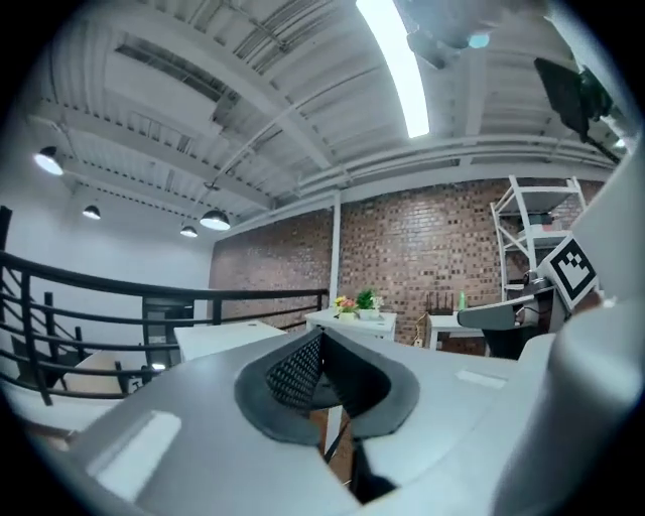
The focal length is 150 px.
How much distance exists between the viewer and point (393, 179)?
203.2 centimetres

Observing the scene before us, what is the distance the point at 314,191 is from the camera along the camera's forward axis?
273.1 centimetres

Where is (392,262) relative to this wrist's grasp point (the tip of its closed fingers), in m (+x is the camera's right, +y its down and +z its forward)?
(0.901, 0.031, 1.779)

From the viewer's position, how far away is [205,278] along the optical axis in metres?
4.777

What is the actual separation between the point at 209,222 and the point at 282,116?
6.331 feet

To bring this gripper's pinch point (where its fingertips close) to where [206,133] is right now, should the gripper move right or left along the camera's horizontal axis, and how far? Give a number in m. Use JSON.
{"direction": "left", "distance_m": 1.371}

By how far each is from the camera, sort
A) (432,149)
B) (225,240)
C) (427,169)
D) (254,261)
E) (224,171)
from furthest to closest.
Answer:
1. (225,240)
2. (254,261)
3. (224,171)
4. (427,169)
5. (432,149)

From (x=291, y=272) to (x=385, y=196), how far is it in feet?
6.847

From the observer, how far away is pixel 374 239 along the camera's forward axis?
2.078 meters

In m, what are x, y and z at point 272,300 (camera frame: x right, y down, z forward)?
(-1.049, 0.934, 3.014)

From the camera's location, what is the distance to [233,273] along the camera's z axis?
417.9 cm

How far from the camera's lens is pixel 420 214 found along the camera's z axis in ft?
5.802

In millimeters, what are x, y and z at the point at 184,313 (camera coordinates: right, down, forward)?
(-4669, 1962, 3919)

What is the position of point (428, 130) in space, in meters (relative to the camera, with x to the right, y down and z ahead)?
(0.940, -1.120, 0.958)

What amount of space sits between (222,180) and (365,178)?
2608 mm

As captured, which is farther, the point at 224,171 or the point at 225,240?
the point at 225,240

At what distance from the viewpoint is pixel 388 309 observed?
5.946 feet

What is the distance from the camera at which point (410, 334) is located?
1.605 meters

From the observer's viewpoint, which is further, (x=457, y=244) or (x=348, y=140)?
(x=348, y=140)

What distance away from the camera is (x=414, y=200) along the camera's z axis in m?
1.832

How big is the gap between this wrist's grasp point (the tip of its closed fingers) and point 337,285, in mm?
2097

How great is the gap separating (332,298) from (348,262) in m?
0.583

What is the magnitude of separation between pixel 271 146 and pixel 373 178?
5.442ft

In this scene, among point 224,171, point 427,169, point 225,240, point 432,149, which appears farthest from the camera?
point 225,240

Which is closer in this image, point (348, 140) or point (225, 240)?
point (348, 140)

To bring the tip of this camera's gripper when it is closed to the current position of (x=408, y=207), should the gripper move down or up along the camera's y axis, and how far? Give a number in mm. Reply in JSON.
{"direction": "up", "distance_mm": 724}

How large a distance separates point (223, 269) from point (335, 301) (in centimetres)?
470.1
